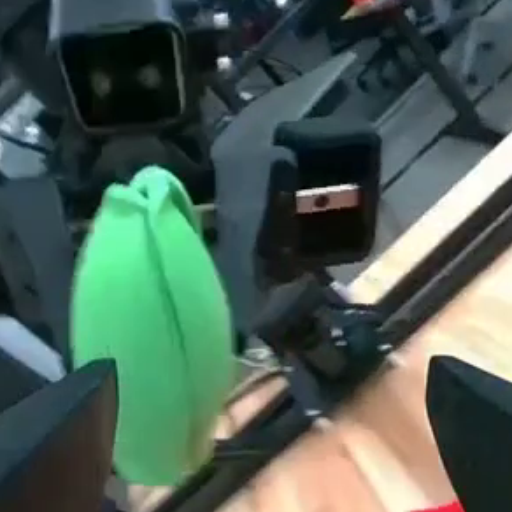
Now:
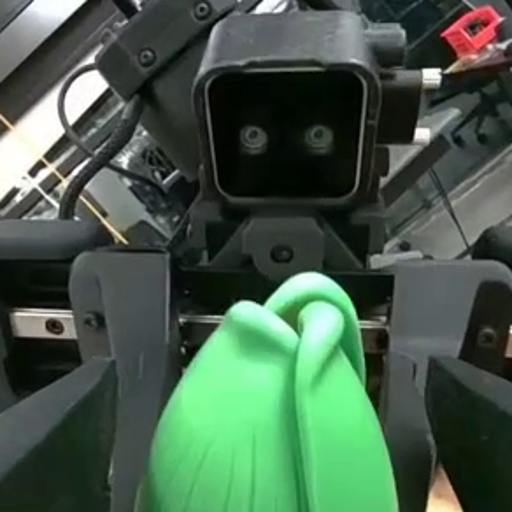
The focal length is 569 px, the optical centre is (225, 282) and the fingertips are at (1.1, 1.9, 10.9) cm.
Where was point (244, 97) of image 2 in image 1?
[88, 51]
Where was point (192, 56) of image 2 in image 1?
[40, 15]
